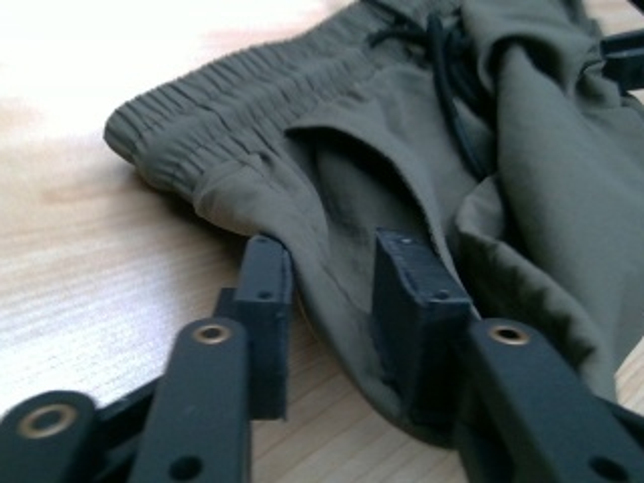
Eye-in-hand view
Prompt: Distance of the black drawstring at pixel column 445, row 69 from the lens? Measure in centimetres. Digits only.
Response: 24.0

Prompt: What's the distance from my viewpoint to the spot at column 121, row 89? Measure in centimetres. Digits only.
Response: 18.7

Prompt: Give the 3D distance separating the black drawstring at pixel column 445, row 69 and the spot at column 355, row 51. Measure in centimetres. Digits only.
Response: 5.0

Prompt: quick q: the spot at column 81, row 363 farther from cam than the spot at column 216, row 363? Write 1 for yes and 0 for no.
Response: 1

Prompt: Could you work out the distance between the spot at column 79, row 123 and the spot at column 121, row 89? Measure in centimetres. Digits only.
Response: 2.7

Prompt: dist the spot at column 302, row 137 to the spot at column 81, row 363? Measure in centimetres. Digits only.
Response: 12.2

Prompt: How much is the distance from the spot at column 216, row 363 to the spot at column 59, row 198? Measure in centimetres. Digits only.
Response: 12.4

Prompt: Find out if the spot at column 355, row 51 is farther than 10 cm from the camera
Write 1 for yes and 0 for no.
Response: 1

